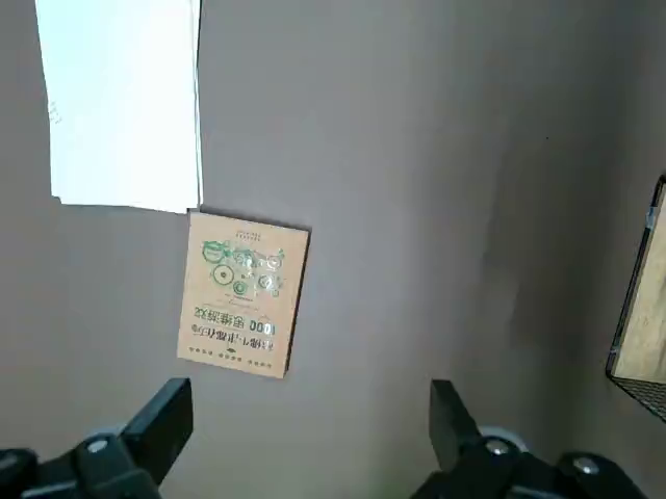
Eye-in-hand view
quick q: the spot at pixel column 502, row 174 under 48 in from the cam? Yes.
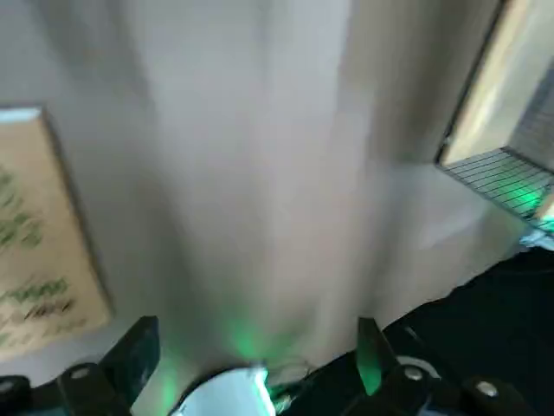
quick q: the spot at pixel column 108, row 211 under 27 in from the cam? Yes.
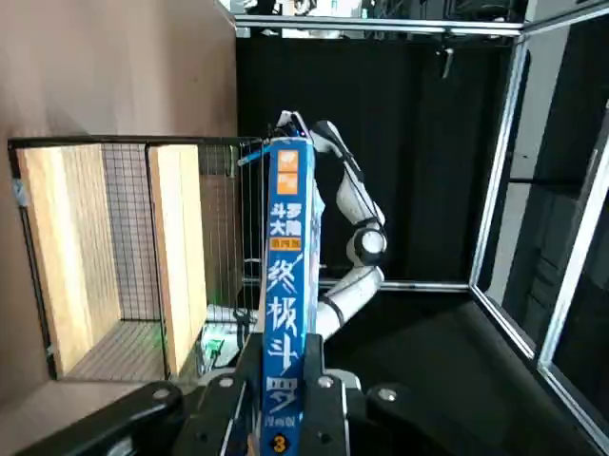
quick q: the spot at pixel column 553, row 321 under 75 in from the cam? Yes.
